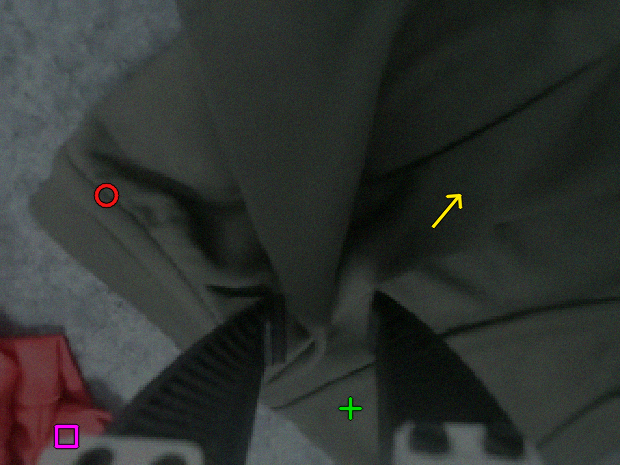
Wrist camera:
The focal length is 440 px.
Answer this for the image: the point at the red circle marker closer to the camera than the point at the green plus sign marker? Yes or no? yes
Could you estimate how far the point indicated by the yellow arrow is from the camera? approx. 12.6 centimeters
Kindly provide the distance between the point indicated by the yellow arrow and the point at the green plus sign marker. approx. 9.0 centimeters
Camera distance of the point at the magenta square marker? approx. 17.2 centimeters
